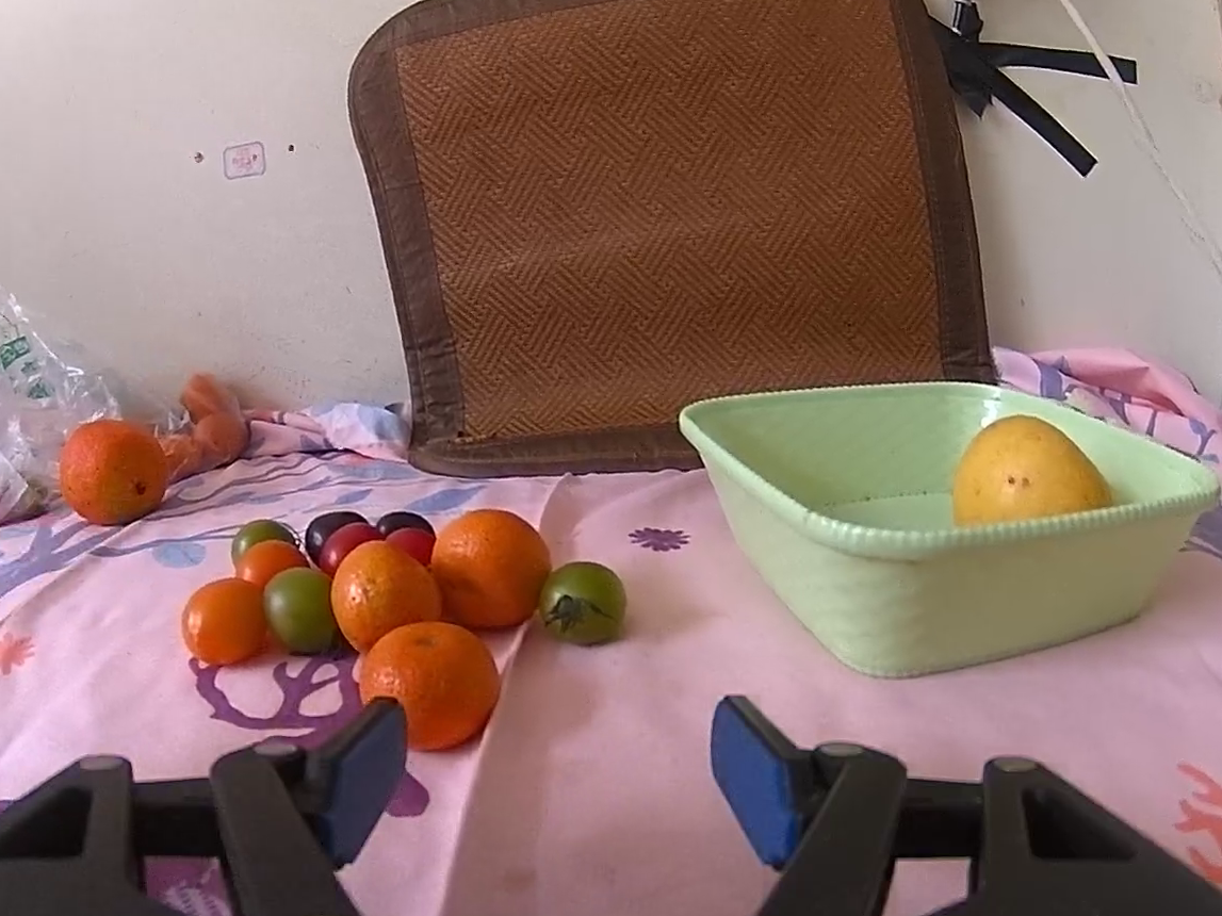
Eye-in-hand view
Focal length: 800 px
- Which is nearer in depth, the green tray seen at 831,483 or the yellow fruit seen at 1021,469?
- The yellow fruit
